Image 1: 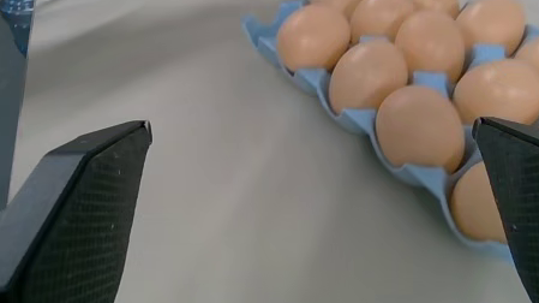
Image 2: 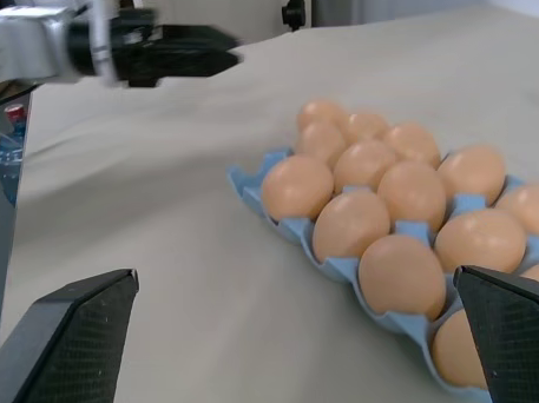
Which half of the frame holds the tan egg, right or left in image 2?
right
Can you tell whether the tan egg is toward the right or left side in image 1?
right
